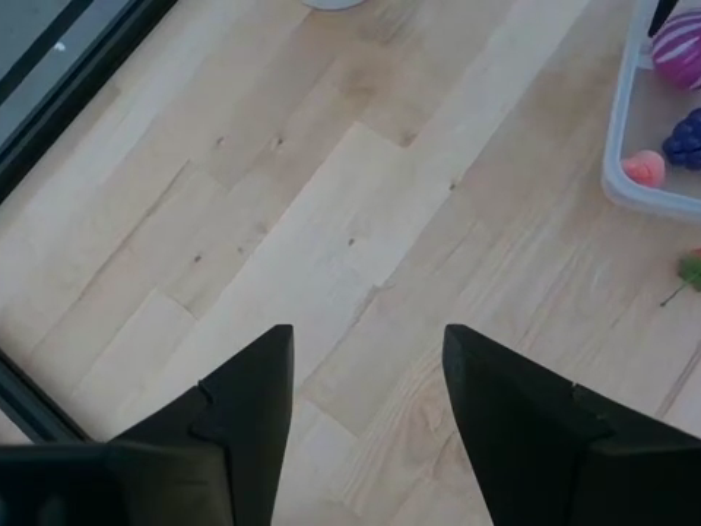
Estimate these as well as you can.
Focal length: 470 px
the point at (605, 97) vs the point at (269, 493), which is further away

The point at (605, 97)

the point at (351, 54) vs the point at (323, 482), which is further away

The point at (351, 54)

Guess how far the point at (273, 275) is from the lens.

34.6 centimetres

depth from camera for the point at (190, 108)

38.7 centimetres

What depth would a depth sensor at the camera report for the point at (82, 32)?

39.7 centimetres

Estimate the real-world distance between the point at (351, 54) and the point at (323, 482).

32.4 centimetres

